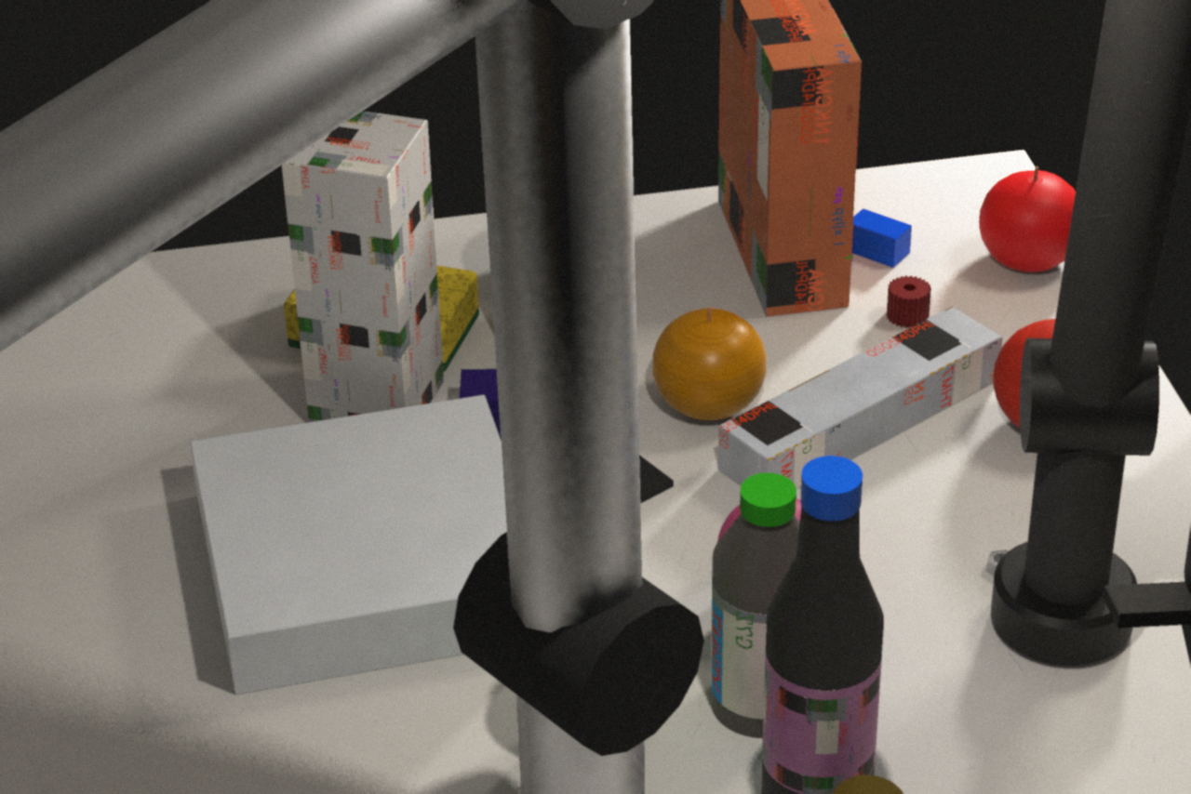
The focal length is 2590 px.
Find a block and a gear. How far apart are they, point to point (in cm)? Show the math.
Block: pixel (880, 238), depth ≈ 181.5 cm
Gear: pixel (908, 301), depth ≈ 175.0 cm
Gap across the image ≈ 4.8 cm
Depth gap = 181.5 - 175.0 = 6.5 cm
Straight-line distance = sqrt(gap across the image^2 + depth gap^2) = sqrt(4.8^2 + 6.5^2) = 8.1 cm
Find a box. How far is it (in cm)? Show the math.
Pixel: (863, 399)
Edge pixels: (839, 363), (880, 443)
Size in pixels = sqrt((880 - 839)^2 + (443 - 363)^2) = 90 px
Actual size ≈ 5.8 cm
Depth = focal length * actual size / size in pixels = 2590 * 5.8 / 90 = 166.9 cm
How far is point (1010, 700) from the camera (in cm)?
146.8
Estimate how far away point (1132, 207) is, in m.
1.271
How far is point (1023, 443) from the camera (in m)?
1.431
